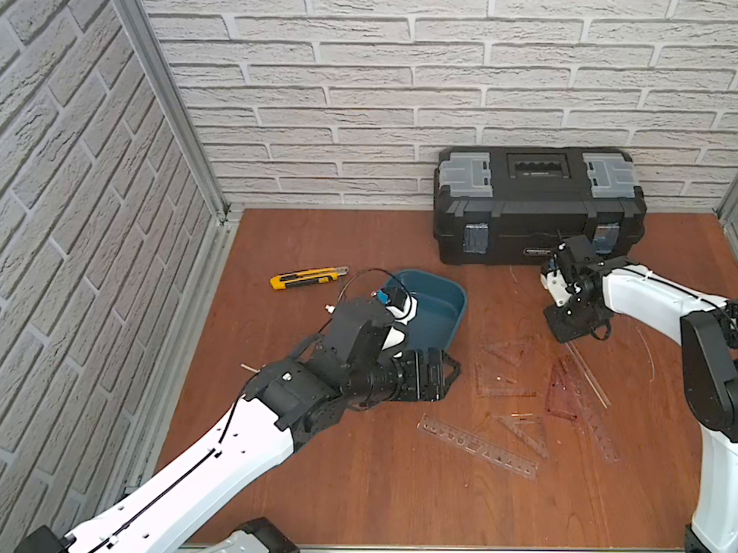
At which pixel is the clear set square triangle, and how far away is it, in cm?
(489, 382), 95.4 cm
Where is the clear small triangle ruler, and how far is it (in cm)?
(529, 430), 90.3 cm
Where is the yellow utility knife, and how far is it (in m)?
(302, 276), 1.097 m
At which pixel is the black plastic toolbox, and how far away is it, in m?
(568, 205), 0.999 m
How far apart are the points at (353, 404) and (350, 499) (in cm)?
30.7
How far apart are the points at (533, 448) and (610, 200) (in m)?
0.476
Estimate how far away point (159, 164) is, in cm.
102.2
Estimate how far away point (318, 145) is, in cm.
114.3
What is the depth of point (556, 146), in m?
1.143
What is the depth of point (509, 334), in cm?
102.5
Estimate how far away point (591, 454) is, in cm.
88.0
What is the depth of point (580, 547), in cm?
79.7
